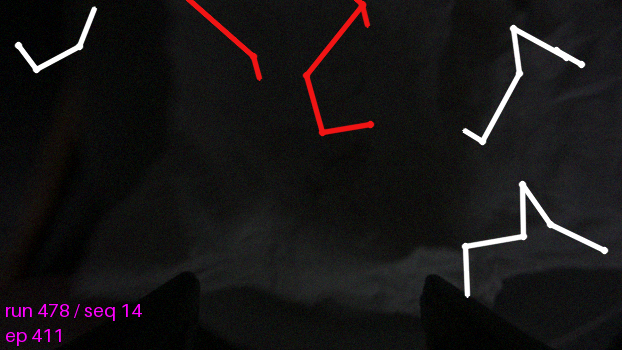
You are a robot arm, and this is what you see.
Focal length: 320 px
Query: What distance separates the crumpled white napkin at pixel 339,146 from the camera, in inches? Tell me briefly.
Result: 4.0 in or so.
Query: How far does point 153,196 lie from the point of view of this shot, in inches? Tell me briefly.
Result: 4.2 in, roughly.
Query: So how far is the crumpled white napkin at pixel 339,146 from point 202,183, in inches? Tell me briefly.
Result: About 1.8 in.
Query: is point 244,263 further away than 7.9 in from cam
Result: no
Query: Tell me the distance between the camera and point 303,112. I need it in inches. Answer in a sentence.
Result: I'd say 4.0 in.
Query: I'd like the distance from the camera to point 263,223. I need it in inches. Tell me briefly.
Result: 4.1 in.
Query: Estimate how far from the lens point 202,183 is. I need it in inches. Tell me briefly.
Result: Somewhere near 4.1 in.
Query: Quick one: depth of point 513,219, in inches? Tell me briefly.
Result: About 4.1 in from the camera.
